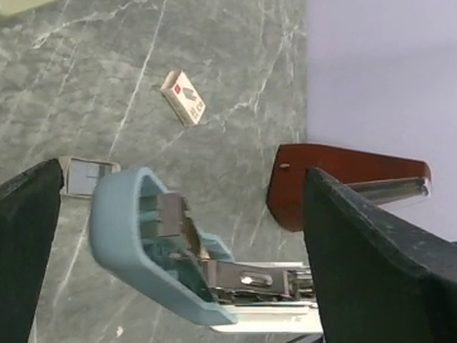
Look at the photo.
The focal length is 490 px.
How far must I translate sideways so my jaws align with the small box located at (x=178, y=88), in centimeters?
2.0 cm to the left
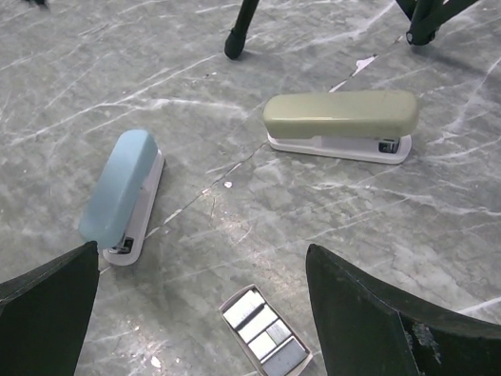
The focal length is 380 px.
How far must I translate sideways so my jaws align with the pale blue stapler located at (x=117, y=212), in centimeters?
6.2 cm to the left
